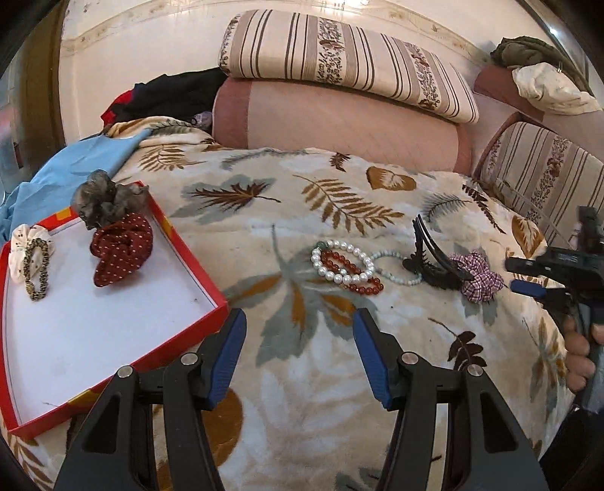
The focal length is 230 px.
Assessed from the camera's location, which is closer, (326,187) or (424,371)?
(424,371)

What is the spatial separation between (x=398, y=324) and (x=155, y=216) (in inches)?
11.79

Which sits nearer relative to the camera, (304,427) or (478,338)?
(304,427)

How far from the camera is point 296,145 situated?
538 millimetres

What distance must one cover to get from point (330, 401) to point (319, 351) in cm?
4.3

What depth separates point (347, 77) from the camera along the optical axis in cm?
41.6

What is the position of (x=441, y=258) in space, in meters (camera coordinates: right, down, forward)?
(0.161, 0.007, 0.231)

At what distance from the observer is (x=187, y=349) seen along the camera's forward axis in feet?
0.498

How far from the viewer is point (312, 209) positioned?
0.317 metres

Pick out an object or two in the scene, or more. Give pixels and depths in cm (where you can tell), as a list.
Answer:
- red bead bracelet (364, 289)
- pearl bracelet (341, 264)
- striped cushion (339, 57): 39.7 cm
- red tray (196, 278): 19.4 cm
- pink bolster (339, 117): 50.6 cm
- red dotted scrunchie (121, 249): 16.4 cm

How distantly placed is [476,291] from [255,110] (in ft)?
1.880

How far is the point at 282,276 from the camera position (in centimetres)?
22.3

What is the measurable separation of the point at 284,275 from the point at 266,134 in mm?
434

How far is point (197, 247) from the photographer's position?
23.3 centimetres

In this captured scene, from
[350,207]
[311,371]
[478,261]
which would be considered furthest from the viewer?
[350,207]

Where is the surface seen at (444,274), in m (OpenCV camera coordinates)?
(0.172, 0.025, 0.239)

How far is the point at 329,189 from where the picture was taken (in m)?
0.371

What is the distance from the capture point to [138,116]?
0.480 m
